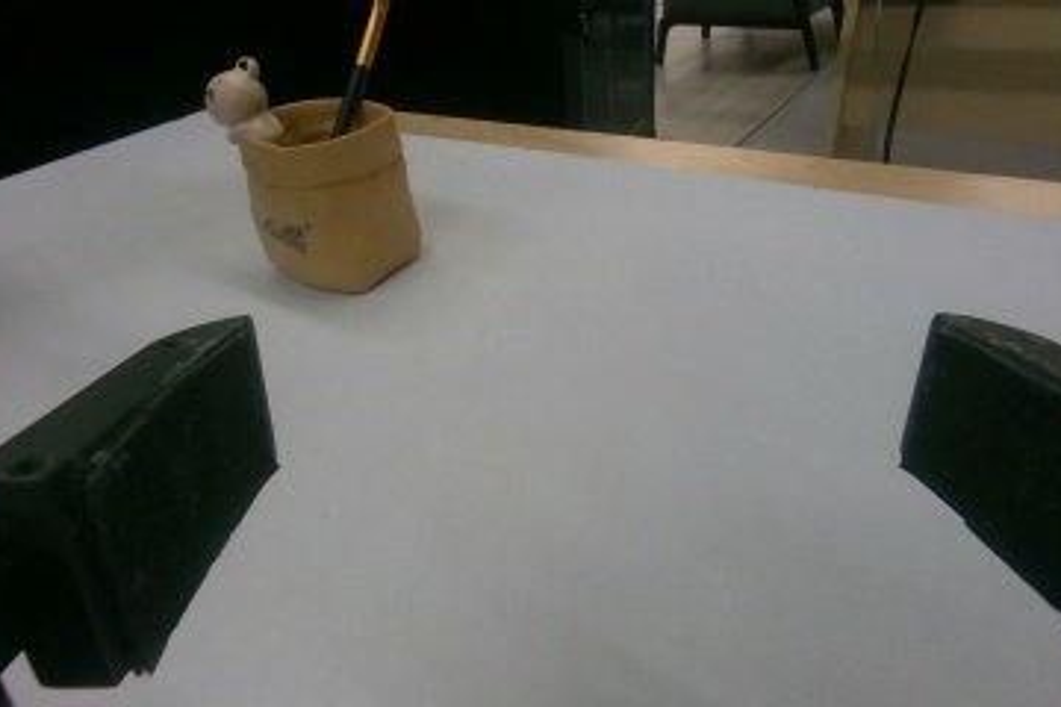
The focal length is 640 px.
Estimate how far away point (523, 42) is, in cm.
152.9
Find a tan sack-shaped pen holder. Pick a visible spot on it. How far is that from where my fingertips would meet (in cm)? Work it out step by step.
Where the fingertips would meet: pixel (591, 390), depth ≈ 11.2 cm
Tan sack-shaped pen holder: pixel (328, 184), depth ≈ 28.8 cm
Ahead = object depth - fingertip depth = 28.8 - 11.2 = 17.6 cm
Right of the fingertips ≈ -10.5 cm
Down from the fingertips ≈ -8.3 cm
Distance = sqrt(ahead^2 + right^2 + down^2) = sqrt(17.6^2 + (-10.5)^2 + (-8.3)^2) = 22.1 cm
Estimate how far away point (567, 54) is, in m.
1.58
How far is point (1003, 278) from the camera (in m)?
0.28
